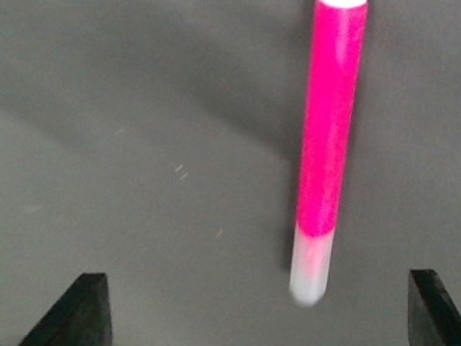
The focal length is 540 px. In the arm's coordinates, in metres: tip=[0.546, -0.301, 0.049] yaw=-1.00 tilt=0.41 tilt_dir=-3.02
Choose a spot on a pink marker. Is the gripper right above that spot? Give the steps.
Pink marker: at (328, 137)
Where the gripper would land: (292, 206)
Gap right in the image ≈ 0.015 m
Gap up in the image ≈ 0.036 m
Image right, in the arm's axes = (cos(yaw), sin(yaw)) = (cos(-1.00), sin(-1.00)) = (0.540, -0.841)
Image up, in the arm's axes = (-sin(yaw), cos(yaw)) = (0.841, 0.540)
Move = gap right × image right + gap up × image up = 0.015 × (0.540, -0.841) + 0.036 × (0.841, 0.540) = (0.038, 0.007) m
New position = tip + move = (0.546, -0.301) + (0.038, 0.007) = (0.584, -0.294) m
Distance to move = √(0.038² + 0.007²) = 0.039 m
Lined up (within 0.02 m)? 0.039 ≥ 0.02, so no
